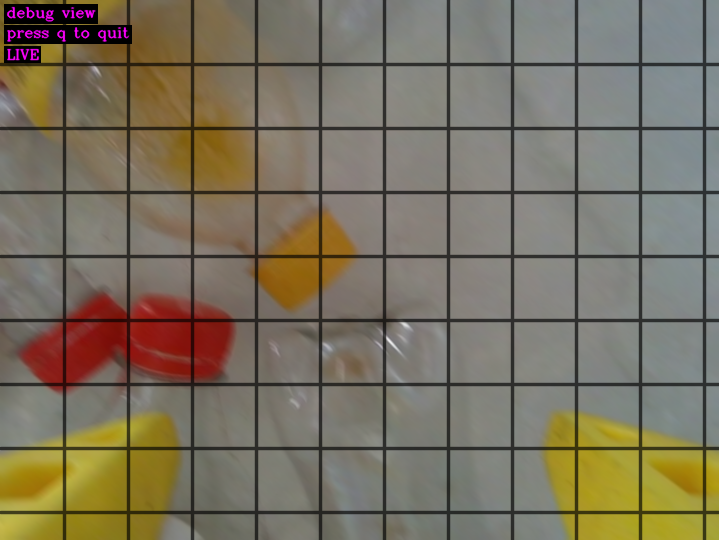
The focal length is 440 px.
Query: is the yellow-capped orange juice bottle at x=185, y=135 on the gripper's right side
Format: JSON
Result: {"estimate": false}
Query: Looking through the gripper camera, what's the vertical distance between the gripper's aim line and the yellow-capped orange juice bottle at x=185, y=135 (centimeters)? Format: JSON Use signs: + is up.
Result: {"up_cm": 5.4}
